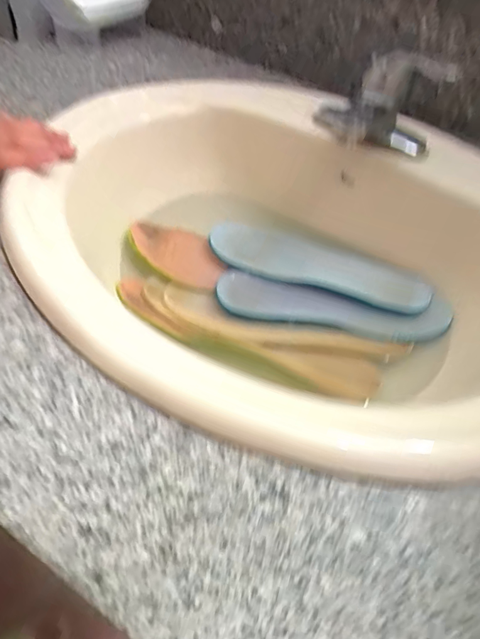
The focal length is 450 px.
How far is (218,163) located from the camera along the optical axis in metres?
0.514

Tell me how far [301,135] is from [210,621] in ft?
1.461

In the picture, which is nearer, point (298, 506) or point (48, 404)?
point (298, 506)

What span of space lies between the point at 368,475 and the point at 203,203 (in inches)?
15.00

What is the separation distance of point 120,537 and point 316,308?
0.289 m

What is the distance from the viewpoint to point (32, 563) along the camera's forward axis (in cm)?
80.9

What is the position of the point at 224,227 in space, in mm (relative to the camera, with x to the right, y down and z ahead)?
(-17, -103, 500)

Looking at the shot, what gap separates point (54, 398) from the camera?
261 mm

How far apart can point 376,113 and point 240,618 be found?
0.423 meters

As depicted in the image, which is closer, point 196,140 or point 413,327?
point 413,327

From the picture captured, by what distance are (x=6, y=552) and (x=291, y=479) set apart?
2.580 ft

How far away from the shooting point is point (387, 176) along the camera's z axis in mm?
470

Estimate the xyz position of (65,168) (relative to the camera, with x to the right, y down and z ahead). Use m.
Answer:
(-0.158, -0.136, 0.401)

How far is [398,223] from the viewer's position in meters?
0.516

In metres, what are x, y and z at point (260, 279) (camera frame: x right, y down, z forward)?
(0.021, -0.041, 0.453)

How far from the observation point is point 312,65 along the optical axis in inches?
23.29

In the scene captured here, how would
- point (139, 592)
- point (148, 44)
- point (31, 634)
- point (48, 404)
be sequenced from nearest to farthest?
point (139, 592) < point (48, 404) < point (148, 44) < point (31, 634)

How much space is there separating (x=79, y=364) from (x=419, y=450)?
208 mm

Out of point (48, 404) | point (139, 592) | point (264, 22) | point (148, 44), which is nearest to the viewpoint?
point (139, 592)

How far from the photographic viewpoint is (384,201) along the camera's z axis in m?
0.496

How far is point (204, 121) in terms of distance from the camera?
49.3cm

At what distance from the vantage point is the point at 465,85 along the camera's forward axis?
53.3 cm

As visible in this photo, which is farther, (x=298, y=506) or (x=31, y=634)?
(x=31, y=634)
